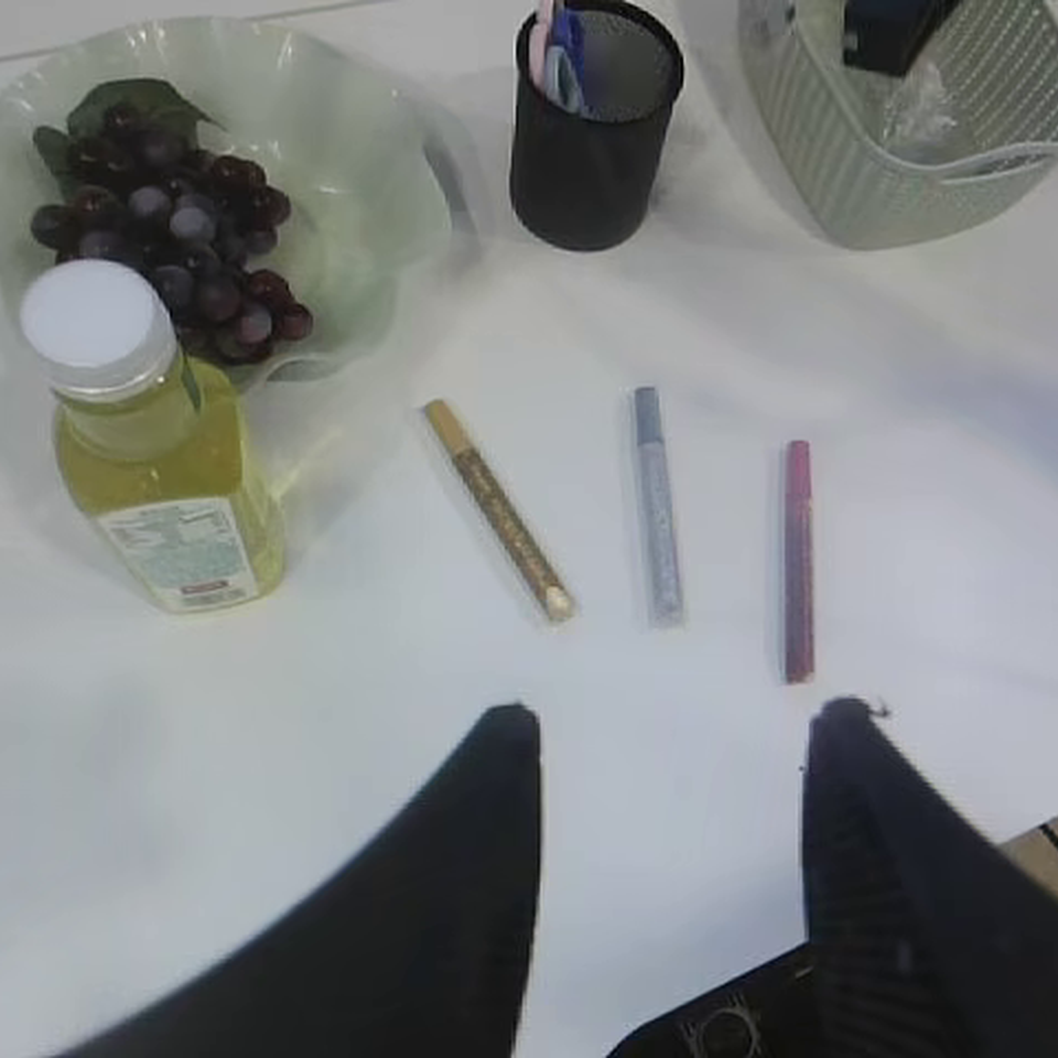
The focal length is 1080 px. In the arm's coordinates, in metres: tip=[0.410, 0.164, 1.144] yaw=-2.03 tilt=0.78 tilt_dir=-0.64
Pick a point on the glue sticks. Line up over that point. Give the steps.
Glue sticks: at (655, 532)
Spot straight below the gripper: (497, 907)
Offset right in the image ≈ 0.066 m
Offset up in the image ≈ 0.175 m
Image right, in the arm's axes = (cos(yaw), sin(yaw)) = (cos(-2.03), sin(-2.03)) = (-0.443, -0.896)
Image up, in the arm's axes = (-sin(yaw), cos(yaw)) = (0.896, -0.443)
Move = offset right * image right + offset up * image up = 0.066 * (-0.443, -0.896) + 0.175 * (0.896, -0.443) = (0.128, -0.137) m
Goal = tip + move = (0.410, 0.164) + (0.128, -0.137) = (0.538, 0.027) m
Distance to move = sqrt(0.128^2 + (-0.137)^2) = 0.187 m
Lined up before the move (within 0.02 m)? 0.187 >= 0.02, so no
